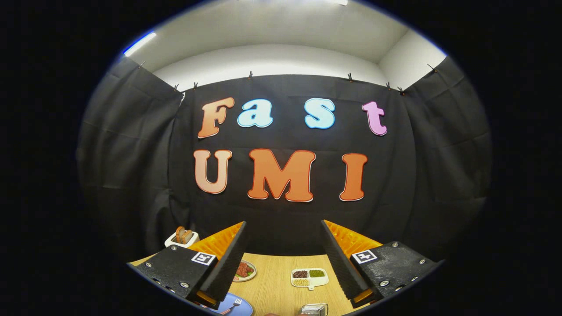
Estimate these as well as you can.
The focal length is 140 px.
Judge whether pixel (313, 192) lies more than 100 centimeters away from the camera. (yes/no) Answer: no
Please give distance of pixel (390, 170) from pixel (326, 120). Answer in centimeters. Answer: 52.0 centimeters
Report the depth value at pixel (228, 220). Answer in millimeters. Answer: 770 millimeters
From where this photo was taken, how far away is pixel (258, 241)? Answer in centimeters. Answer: 74.6 centimeters
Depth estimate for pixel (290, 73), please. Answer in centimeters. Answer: 85.2 centimeters
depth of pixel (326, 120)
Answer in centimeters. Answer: 74.3 centimeters
